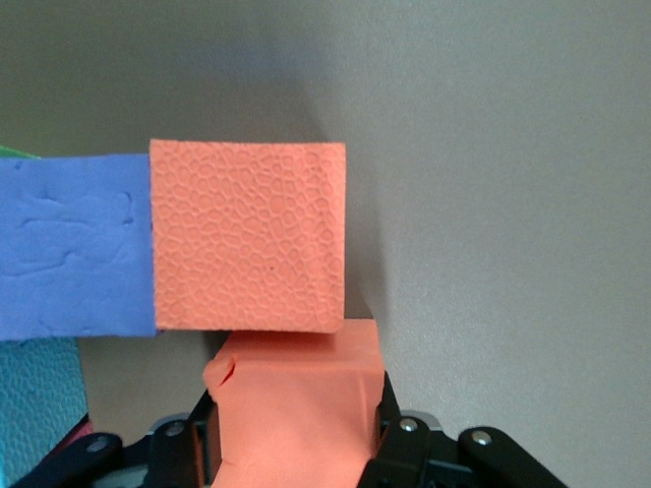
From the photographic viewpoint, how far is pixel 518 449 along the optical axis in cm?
10.1

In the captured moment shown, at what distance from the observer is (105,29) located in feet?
0.58

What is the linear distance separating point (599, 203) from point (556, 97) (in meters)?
0.05

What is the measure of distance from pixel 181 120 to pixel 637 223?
0.709 feet

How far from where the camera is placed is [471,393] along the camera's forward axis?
189 mm

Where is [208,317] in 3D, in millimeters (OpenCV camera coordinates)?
(-38, 23, 124)

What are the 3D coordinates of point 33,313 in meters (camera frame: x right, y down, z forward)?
(-0.097, 0.022, 0.128)

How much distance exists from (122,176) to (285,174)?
53 mm

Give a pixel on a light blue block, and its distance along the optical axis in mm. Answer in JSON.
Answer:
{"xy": [36, 407], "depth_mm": 155}

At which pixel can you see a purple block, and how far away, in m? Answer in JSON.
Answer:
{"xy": [72, 248], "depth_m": 0.127}

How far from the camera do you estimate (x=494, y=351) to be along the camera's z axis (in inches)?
7.36

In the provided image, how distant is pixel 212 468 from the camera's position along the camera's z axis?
12.3 cm

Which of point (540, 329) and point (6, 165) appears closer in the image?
point (6, 165)

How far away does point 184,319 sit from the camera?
4.87 inches

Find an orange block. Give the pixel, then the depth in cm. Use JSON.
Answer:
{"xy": [295, 407], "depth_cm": 12.6}

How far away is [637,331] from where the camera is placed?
0.19 m

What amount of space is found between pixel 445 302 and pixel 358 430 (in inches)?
3.22

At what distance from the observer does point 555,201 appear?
0.18m

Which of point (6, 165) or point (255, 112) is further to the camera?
point (255, 112)

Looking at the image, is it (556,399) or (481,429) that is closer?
(481,429)
